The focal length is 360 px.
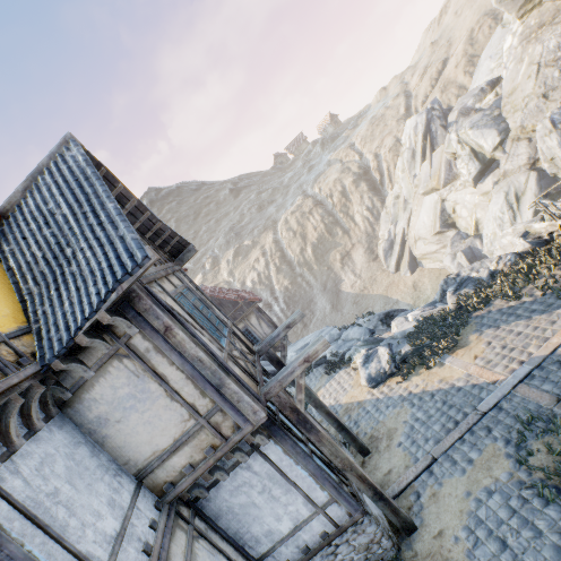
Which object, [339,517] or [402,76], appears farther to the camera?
[402,76]

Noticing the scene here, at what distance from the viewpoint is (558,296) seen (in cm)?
940

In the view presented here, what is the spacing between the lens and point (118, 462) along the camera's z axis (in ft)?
18.1

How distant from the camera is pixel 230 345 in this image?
7359 mm

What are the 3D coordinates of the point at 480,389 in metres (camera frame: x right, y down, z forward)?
(4.63, 2.59, 8.76)

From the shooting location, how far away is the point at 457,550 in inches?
242

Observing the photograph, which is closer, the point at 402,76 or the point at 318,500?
the point at 318,500

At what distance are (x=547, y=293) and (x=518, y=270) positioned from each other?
1490 mm

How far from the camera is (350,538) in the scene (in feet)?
21.5

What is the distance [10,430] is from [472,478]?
25.8 feet

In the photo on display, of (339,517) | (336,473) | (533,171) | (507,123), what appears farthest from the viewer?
(507,123)

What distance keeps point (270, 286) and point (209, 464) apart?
4936 cm

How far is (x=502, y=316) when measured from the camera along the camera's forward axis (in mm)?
10370

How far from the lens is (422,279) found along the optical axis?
37.0m

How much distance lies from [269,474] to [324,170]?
7117 cm

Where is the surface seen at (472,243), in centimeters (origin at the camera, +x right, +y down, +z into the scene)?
(1581, -290, 3224)

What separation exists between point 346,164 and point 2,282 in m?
61.4

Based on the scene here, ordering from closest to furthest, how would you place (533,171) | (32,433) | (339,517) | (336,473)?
(32,433) → (339,517) → (336,473) → (533,171)

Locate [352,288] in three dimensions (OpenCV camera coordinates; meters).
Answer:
(8.46, 1.20, 44.77)

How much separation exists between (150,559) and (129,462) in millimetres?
1535

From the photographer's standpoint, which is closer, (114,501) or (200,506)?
(114,501)

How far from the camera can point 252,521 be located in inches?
257

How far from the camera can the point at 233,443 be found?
5654 millimetres
